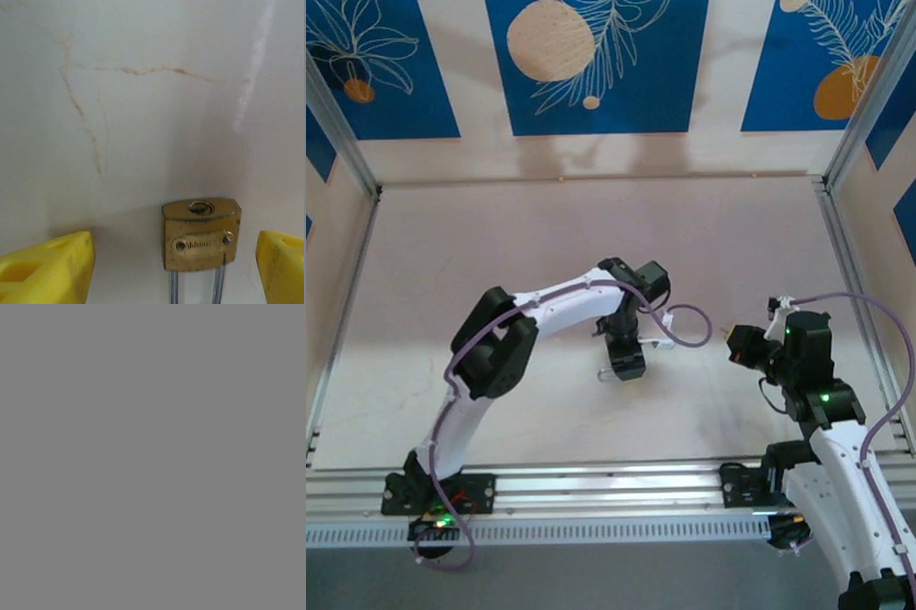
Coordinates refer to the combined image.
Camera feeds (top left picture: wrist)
[request] What is the projected distance from the fingertips to the keyway at (200, 206) along the approach direction? Answer in a sentence.
[reply] The gripper's remaining advance to be level with the keyway at (200, 206) is 0.8 cm.
[request] What's the sideways correction so the jaws line up with the keyway at (200, 206)? Answer in a sentence.
[reply] The lateral shift required before the jaws line up with the keyway at (200, 206) is 1.0 cm to the right.
[request] Fingertips to the shackle at (172, 288), what's the distance? Answer in a sentence.
[reply] The straight-line distance between the gripper tips and the shackle at (172, 288) is 3.3 cm.
[request] Teleop check: in the wrist view, should I jog up or down to line up with the keyway at (200, 206), and how far? Answer in a sentence.
[reply] In the wrist camera image, the vertical offset of the keyway at (200, 206) from the gripper's pointing line is 1.1 cm up.
